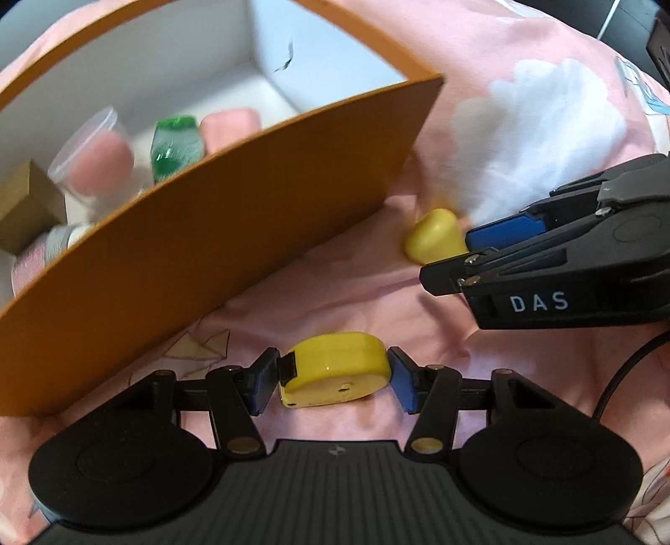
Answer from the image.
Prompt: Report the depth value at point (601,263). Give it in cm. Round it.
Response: 6

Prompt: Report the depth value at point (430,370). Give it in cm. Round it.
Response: 11

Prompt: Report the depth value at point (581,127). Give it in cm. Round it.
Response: 14

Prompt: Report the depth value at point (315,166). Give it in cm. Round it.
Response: 12

